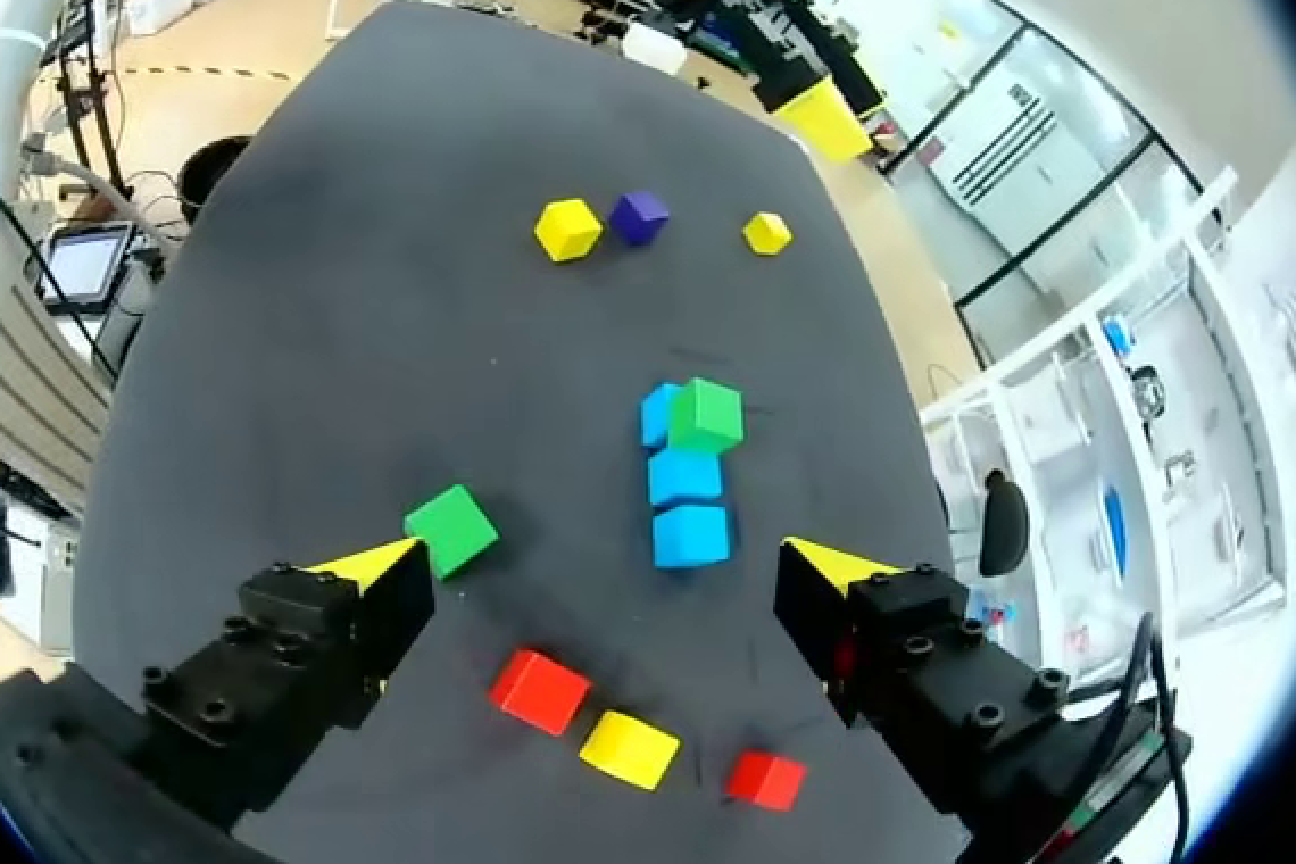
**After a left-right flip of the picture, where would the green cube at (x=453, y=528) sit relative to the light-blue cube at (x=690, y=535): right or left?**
Right.

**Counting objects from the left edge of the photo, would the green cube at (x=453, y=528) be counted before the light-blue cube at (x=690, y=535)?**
Yes.

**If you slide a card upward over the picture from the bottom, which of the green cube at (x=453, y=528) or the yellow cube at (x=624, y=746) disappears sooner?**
The yellow cube.

